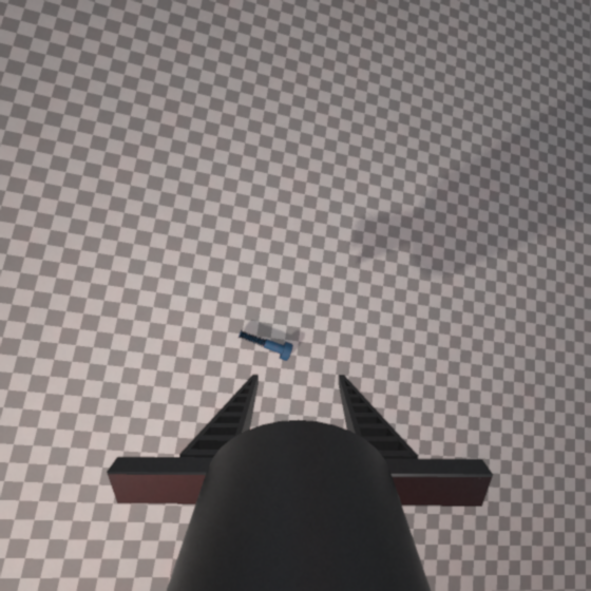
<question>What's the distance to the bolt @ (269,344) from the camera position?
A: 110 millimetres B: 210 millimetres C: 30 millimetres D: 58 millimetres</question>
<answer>B</answer>
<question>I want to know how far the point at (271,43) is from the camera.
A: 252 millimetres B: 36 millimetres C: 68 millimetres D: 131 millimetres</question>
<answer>A</answer>
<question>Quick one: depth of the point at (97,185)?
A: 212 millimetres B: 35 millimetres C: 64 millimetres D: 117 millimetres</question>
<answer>A</answer>
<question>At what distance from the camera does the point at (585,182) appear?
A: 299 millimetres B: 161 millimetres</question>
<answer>A</answer>
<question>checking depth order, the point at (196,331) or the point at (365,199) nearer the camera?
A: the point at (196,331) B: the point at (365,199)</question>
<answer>A</answer>
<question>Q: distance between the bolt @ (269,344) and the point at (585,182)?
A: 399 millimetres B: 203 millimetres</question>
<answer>A</answer>
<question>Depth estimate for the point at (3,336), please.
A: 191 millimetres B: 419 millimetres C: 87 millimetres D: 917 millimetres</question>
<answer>A</answer>
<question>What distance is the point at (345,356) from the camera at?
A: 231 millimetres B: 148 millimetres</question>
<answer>A</answer>
